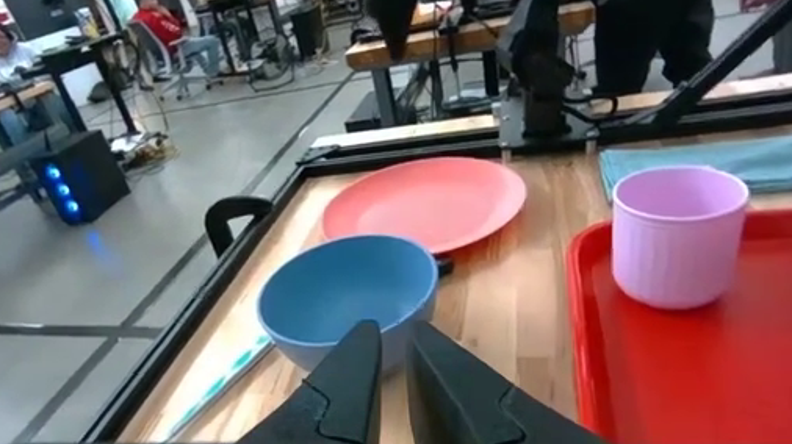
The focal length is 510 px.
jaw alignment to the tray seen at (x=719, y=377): 23.8 centimeters to the right / 13.6 centimeters down.
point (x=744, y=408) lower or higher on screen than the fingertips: Lower.
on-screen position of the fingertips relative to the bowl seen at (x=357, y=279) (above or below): Below.
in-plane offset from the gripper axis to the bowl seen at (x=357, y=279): 0.6 centimeters to the left / 12.8 centimeters down.
